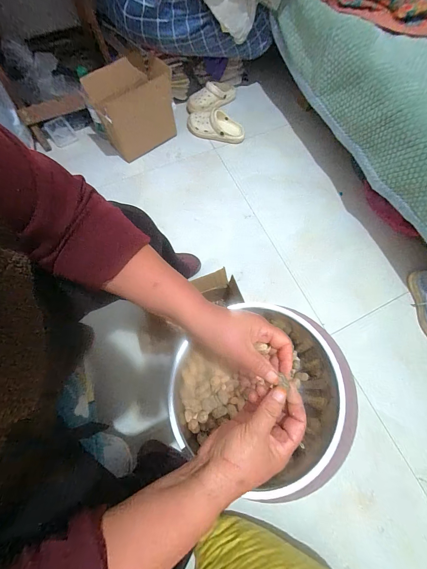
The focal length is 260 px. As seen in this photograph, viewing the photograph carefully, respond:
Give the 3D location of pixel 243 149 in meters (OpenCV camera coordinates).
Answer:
(0.116, -0.525, 0.980)

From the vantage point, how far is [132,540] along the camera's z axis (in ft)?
0.75

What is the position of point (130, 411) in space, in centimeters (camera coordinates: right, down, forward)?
(-21.7, 33.0, 70.8)

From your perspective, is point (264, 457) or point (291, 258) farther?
point (291, 258)

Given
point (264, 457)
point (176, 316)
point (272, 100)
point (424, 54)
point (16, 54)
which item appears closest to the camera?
point (264, 457)

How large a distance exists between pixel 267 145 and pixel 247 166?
0.13 meters

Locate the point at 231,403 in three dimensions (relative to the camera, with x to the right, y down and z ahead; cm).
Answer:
(2.9, 17.9, 40.3)

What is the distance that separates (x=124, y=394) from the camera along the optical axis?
72.6 centimetres

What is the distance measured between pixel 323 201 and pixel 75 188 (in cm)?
87.3

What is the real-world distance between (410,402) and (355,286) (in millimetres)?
366

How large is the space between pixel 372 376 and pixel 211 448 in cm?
69.3

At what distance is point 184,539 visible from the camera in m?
0.23

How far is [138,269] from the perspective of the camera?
1.001ft

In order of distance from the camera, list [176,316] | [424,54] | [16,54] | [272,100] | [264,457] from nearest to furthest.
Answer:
[264,457]
[176,316]
[424,54]
[16,54]
[272,100]

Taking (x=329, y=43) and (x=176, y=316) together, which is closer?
(x=176, y=316)

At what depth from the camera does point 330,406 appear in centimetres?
46.7

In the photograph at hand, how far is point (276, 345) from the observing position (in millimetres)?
305

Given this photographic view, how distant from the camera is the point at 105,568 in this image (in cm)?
22.0

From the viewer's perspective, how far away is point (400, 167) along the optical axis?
0.66 m

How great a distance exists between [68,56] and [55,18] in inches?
4.11

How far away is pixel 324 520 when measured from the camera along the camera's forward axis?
654 mm

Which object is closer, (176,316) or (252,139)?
(176,316)

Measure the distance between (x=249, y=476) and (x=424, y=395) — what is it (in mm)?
789
